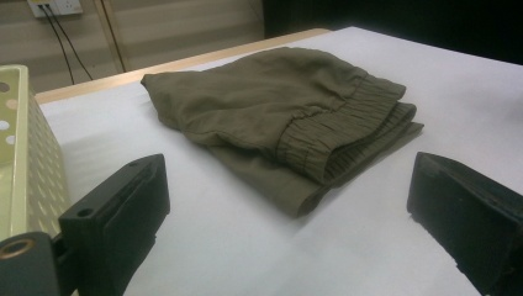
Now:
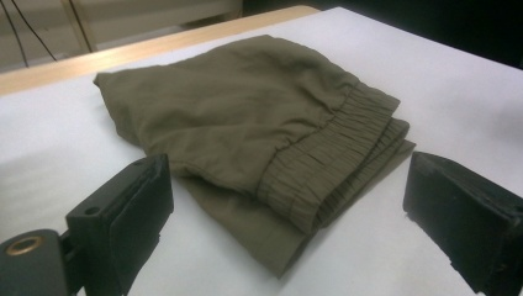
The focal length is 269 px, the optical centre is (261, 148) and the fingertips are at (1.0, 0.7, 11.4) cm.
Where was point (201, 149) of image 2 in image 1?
[229, 123]
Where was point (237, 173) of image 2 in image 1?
[259, 136]
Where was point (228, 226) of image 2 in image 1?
[252, 179]
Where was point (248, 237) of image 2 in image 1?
[269, 186]
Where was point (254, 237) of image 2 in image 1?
[274, 185]
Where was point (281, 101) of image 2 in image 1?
[298, 95]
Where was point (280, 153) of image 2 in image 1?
[296, 120]
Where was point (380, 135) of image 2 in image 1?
[388, 114]
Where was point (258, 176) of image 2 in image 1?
[277, 137]
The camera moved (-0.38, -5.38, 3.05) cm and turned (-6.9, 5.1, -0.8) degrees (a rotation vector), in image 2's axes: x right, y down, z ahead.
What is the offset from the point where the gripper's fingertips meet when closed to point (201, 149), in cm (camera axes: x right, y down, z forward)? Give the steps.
Same point in image 1: (229, 123)
Lens distortion: small
With the camera's turn undone = (229, 123) rotated by (6.9, -5.1, 0.8) degrees = (204, 89)
Parallax in y = 89 - 149 = -60 px
Pixels from centre = 89 - 148 = -59 px
Depth = (focal length * move down - pixels from centre * move ahead) / parallax = (269 * (-5.38) - (-59) * 3.05) / (-60) = (-1447.22 - (-179.95)) / (-60) = -1267.27 / (-60) = 21.1 cm
Right of the camera = (x - centre x) * depth / focal length = (201 - 261) * 21.1 / 269 = -4.7 cm
Down from the camera = (y - centre y) * depth / focal length = (149 - 148) * 21.1 / 269 = 0.1 cm
Offset = (right, down, depth) - fingertips = (-4.7, 0.1, 21.1) - (1.0, 0.7, 11.4) = (-5.7, -0.6, 9.7) cm
If I closed now, would that point be between the fingertips? no
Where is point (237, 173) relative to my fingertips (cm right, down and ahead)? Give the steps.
Same point in image 1: (259, 136)
Lens distortion: small
With the camera's turn undone = (259, 136) rotated by (6.9, -5.1, 0.8) degrees = (235, 103)
Parallax in y = 103 - 173 = -70 px
Pixels from centre = 103 - 148 = -45 px
Depth = (focal length * move down - pixels from centre * move ahead) / parallax = (269 * (-5.38) - (-45) * 3.05) / (-70) = (-1447.22 - (-137.25)) / (-70) = -1309.97 / (-70) = 18.7 cm
Right of the camera = (x - centre x) * depth / focal length = (237 - 261) * 18.7 / 269 = -1.7 cm
Down from the camera = (y - centre y) * depth / focal length = (173 - 148) * 18.7 / 269 = 1.7 cm
Offset = (right, down, depth) - fingertips = (-1.7, 1.7, 18.7) - (1.0, 0.7, 11.4) = (-2.7, 1.0, 7.3) cm
If I closed now, would that point be between the fingertips? no
